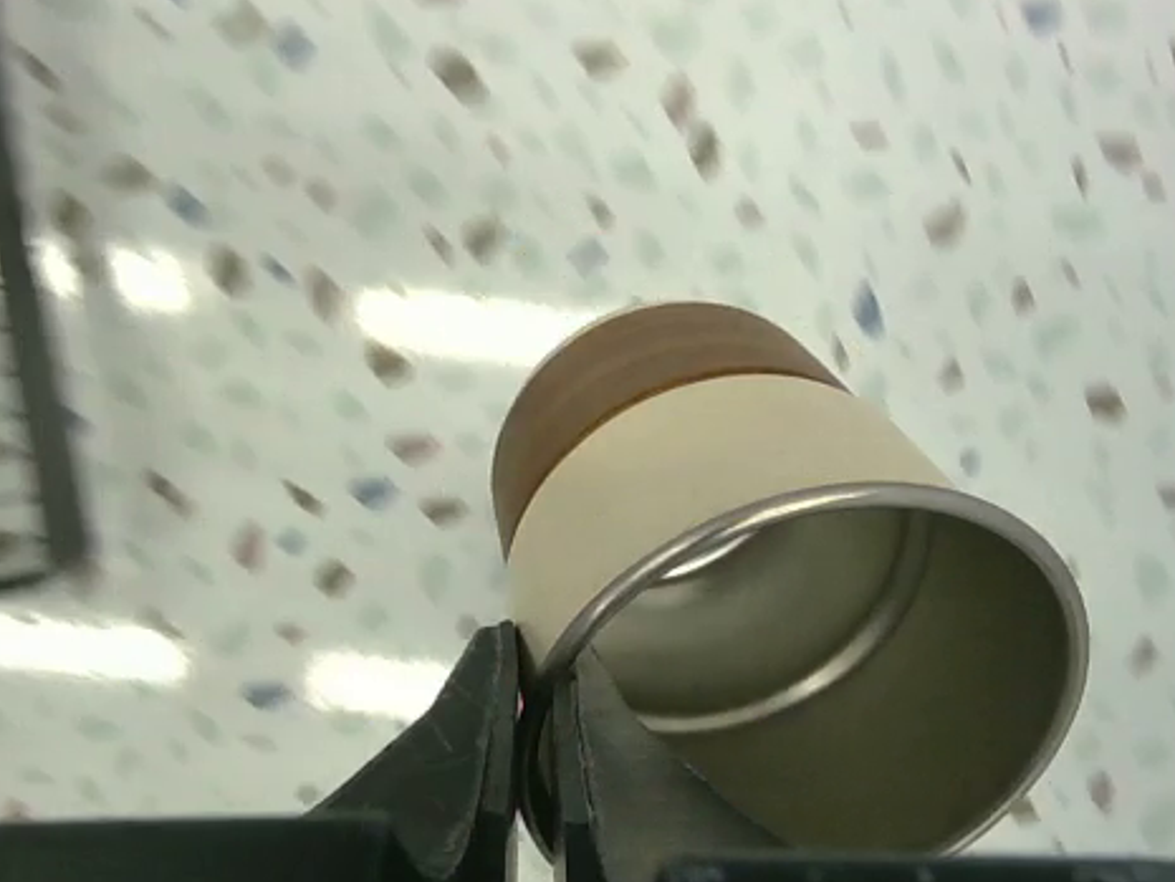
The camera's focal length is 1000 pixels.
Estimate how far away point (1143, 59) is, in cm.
45.4
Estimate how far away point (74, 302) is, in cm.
42.3
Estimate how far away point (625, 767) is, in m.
0.092
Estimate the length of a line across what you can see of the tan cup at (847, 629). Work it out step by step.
Physical size ≈ 9.9 cm
Edge pixels: (516, 405), (1045, 764)
Size in the image = √((1045 - 516)² + (764 - 405)²) = 639 px
